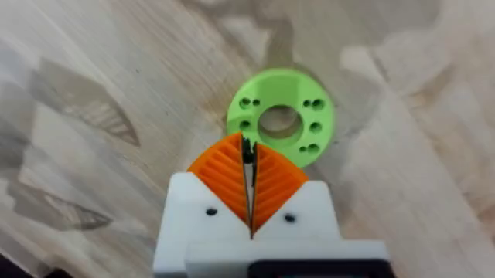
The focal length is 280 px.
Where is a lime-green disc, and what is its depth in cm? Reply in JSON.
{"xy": [281, 87], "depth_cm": 21.9}
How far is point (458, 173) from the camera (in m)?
0.262
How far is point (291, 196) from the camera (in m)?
0.155
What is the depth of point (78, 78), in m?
0.244
